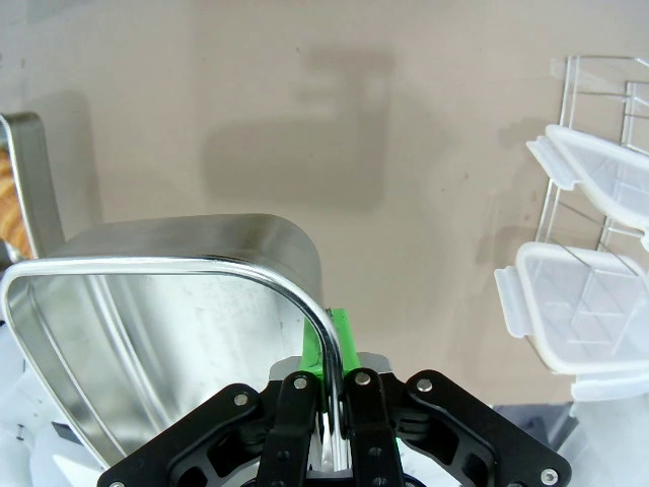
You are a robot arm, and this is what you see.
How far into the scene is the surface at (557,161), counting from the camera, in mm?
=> 225 millimeters
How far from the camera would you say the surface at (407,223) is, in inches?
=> 13.9 inches
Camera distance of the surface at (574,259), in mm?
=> 321 millimeters
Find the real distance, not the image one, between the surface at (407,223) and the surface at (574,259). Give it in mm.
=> 184 millimeters
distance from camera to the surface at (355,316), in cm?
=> 39.8 centimeters
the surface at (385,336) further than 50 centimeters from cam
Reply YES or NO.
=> NO
